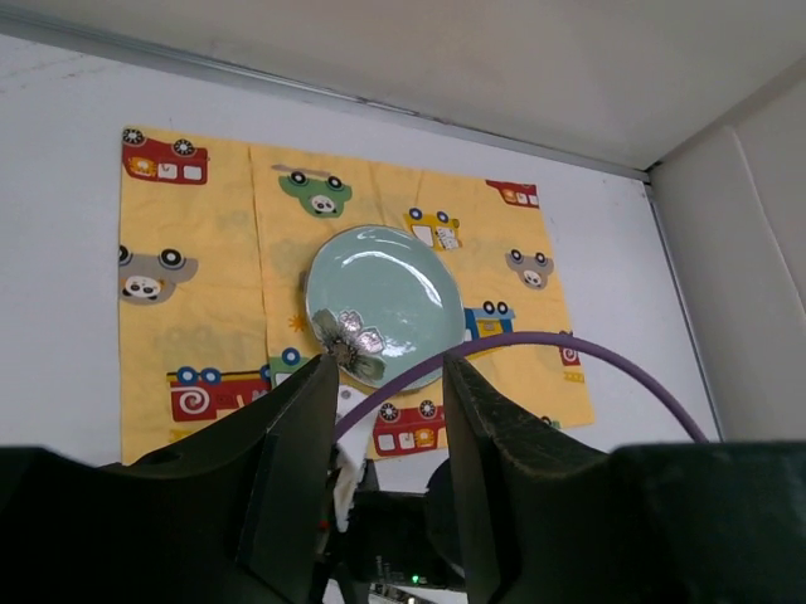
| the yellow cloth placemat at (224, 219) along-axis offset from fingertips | 32 centimeters |
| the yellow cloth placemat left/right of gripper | Left |
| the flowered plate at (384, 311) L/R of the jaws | Left |
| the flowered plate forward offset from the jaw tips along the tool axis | 27 centimeters |
